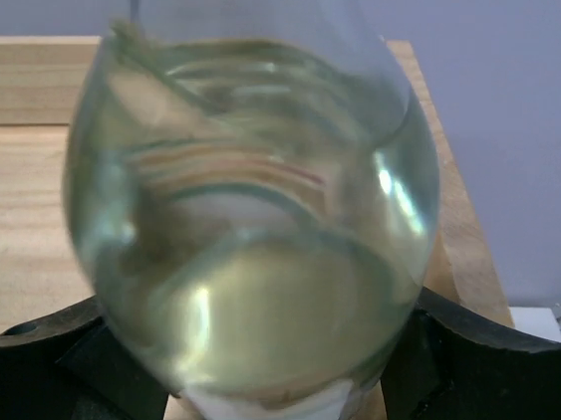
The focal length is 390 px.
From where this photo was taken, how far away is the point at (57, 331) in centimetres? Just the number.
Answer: 7.5
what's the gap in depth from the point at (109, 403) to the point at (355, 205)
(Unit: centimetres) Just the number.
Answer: 10.5
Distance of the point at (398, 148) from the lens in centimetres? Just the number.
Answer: 20.2
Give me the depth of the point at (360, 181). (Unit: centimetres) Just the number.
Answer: 19.9
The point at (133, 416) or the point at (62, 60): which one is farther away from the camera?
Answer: point at (62, 60)
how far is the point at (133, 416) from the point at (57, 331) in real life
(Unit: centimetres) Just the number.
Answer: 3.7
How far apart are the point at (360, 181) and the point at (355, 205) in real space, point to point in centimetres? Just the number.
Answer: 1.4
